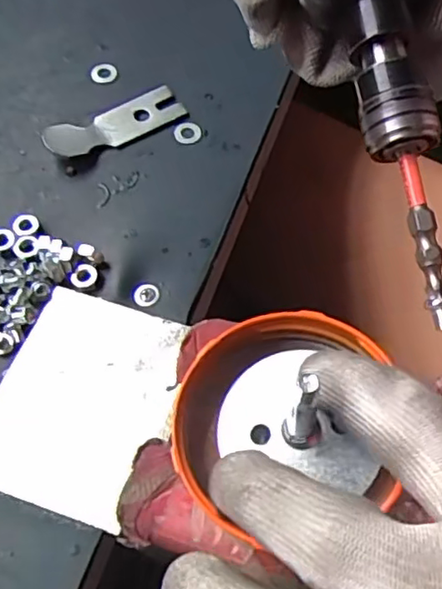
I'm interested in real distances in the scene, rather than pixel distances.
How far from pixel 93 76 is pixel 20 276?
0.371 ft

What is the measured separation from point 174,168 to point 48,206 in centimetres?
5.5

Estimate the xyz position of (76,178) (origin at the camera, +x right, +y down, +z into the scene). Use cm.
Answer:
(-6.2, -5.0, 26.6)

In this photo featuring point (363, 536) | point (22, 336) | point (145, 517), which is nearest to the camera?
point (363, 536)

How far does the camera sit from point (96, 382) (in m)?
0.218

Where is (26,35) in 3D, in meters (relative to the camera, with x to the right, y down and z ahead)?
(-0.097, -0.129, 0.313)

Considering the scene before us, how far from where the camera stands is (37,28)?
31.4 centimetres

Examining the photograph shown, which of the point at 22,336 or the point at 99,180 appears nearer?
the point at 22,336

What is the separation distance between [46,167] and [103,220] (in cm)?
3.8

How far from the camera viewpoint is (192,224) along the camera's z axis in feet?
0.834

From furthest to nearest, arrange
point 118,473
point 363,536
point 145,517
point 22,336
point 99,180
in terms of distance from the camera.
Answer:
point 99,180 → point 22,336 → point 118,473 → point 145,517 → point 363,536

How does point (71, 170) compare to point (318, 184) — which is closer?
point (71, 170)

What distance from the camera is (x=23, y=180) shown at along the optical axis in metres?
0.266

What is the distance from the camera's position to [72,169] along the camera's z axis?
26.6cm

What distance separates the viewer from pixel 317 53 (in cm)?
17.8

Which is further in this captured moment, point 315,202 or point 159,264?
point 315,202

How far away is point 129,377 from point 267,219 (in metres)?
0.178

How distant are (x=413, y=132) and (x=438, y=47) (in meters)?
0.038

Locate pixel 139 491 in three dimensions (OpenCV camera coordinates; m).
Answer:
(-0.023, 0.057, 0.177)

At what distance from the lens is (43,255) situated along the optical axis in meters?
0.241

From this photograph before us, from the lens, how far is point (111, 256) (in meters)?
0.247

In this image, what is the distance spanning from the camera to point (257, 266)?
38.3 centimetres

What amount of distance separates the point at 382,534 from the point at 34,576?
0.126m
